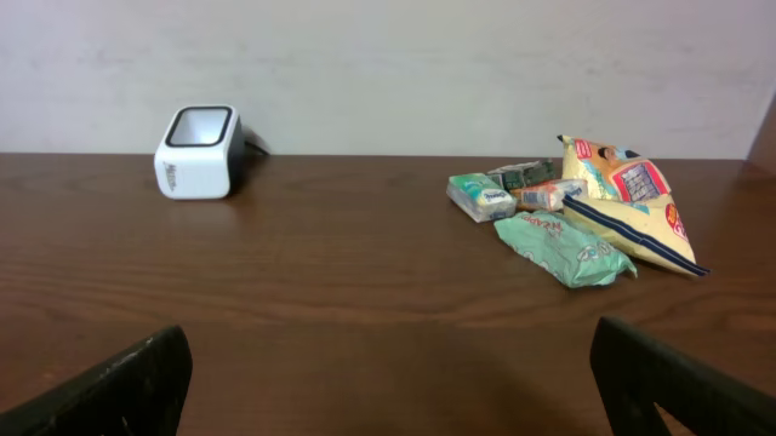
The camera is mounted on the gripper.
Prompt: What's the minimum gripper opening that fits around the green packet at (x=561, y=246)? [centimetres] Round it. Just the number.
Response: 5

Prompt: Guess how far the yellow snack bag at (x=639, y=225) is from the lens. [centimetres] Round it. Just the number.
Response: 35

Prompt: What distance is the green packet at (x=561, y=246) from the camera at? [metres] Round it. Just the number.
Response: 0.36

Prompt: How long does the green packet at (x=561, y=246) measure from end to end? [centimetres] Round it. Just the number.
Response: 10

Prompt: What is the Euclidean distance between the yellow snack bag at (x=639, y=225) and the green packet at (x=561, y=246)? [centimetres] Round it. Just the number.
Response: 7

